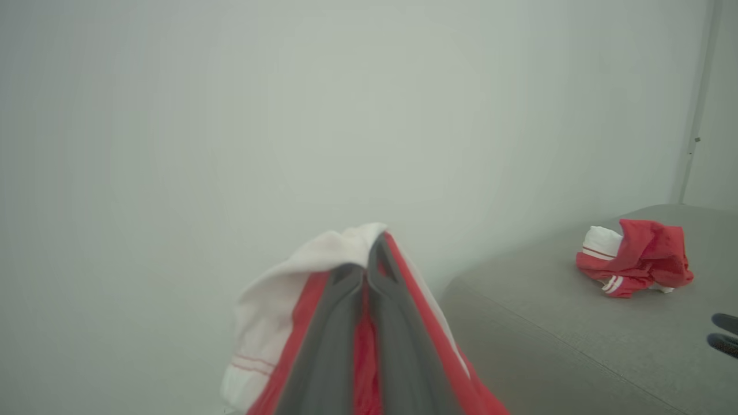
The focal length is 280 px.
What is the distance between the camera and the surface at (x=485, y=303)?
A) 86.2 centimetres
B) 57.2 centimetres
B) 57.2 centimetres
What is the distance between the camera and the surface at (x=89, y=233)?
A) 73.9 centimetres
B) 121.9 centimetres
C) 44.8 centimetres
D) 201.2 centimetres
C) 44.8 centimetres
What is the distance between the camera and the surface at (x=429, y=48)?
A) 29.7 centimetres
B) 61.4 centimetres
B) 61.4 centimetres
What is the distance between the camera and the surface at (x=320, y=254)?
A) 5.5 centimetres
B) 10.2 centimetres
C) 18.7 centimetres
D) 3.0 centimetres
B) 10.2 centimetres
